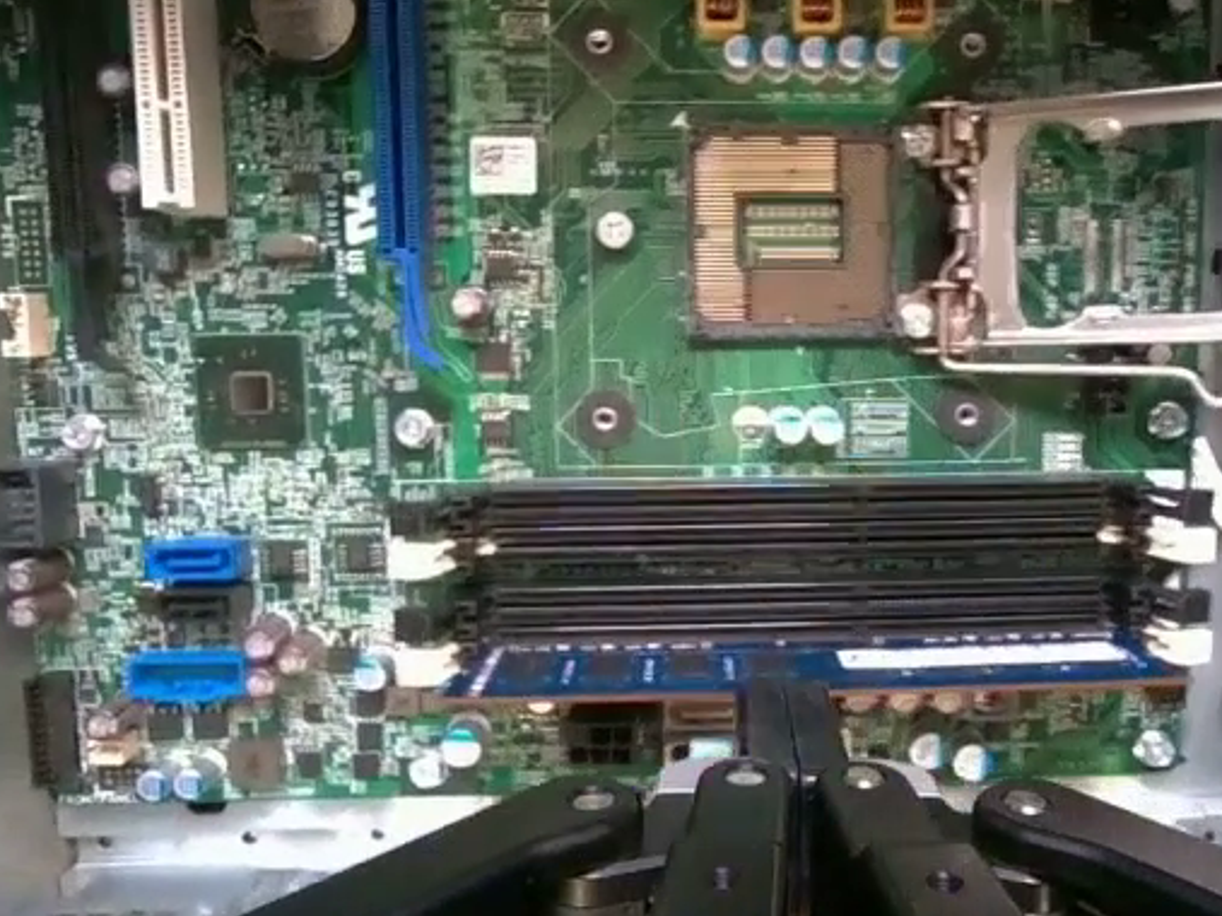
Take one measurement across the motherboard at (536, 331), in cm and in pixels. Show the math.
True size ≈ 20.4 cm
Edges: (10, 331), (1037, 331)
Apparent size = 1037 - 10 = 1027 px
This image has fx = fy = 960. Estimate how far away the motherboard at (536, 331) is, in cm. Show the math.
Distance from the camera = focal length × true size / apparent size = 960 × 20.4 / 1027 = 19.1 cm
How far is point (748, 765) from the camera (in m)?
0.12
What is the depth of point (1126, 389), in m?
0.20
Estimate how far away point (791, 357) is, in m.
0.20
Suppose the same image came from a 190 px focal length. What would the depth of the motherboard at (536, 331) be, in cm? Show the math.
Distance from the camera = focal length × true size / apparent size = 190 × 20.4 / 1027 = 3.8 cm
